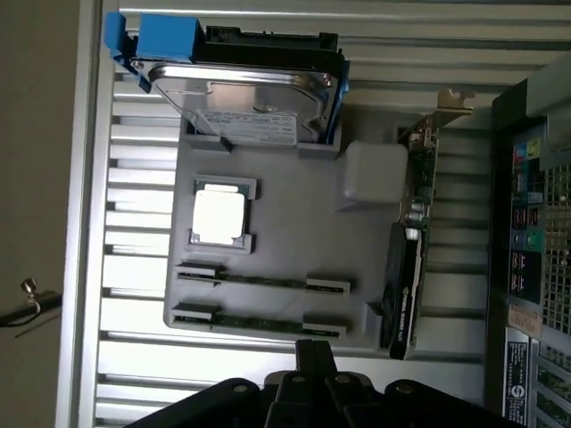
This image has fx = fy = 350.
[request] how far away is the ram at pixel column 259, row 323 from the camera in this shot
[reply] Roughly 29.9 centimetres.
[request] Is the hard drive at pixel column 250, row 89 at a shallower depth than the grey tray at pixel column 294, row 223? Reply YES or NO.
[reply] YES
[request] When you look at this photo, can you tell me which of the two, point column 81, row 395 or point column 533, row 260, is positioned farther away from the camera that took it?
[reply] Point column 81, row 395 is further.
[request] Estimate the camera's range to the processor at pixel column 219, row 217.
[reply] About 29.7 centimetres from the camera.
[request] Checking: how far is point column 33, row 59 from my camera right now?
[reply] Around 122.0 centimetres.
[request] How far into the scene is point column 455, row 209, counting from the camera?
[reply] Its depth is about 31.0 centimetres.
